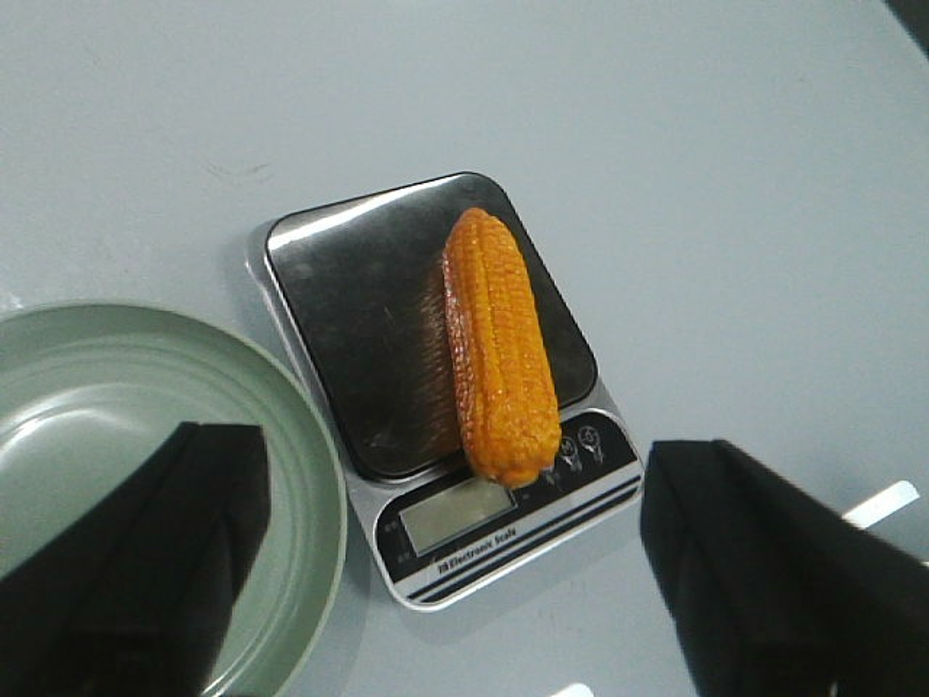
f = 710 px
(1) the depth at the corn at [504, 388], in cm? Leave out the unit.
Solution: 30.0
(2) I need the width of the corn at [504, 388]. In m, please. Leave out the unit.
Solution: 0.040
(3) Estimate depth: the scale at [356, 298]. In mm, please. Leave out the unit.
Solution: 336
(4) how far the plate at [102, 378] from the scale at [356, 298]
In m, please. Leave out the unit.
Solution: 0.116
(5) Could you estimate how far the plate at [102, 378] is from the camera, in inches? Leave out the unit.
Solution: 12.5
